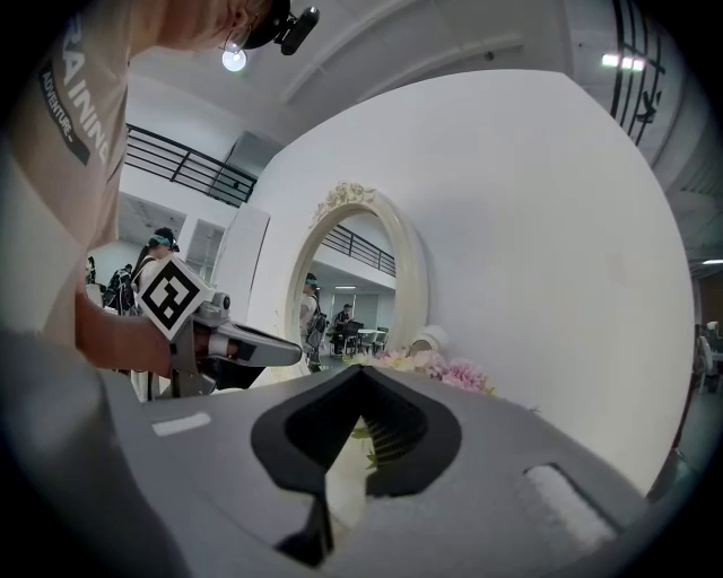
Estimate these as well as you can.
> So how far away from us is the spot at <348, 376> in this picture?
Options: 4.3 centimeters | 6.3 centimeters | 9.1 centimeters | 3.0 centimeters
9.1 centimeters
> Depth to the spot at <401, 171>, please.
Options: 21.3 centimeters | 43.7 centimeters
43.7 centimeters
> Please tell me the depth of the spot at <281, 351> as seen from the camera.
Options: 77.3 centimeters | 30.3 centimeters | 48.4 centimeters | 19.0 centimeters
19.0 centimeters
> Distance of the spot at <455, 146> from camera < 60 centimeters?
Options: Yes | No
Yes
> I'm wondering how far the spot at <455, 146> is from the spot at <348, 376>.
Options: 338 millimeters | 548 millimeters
548 millimeters
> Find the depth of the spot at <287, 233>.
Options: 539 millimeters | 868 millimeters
868 millimeters
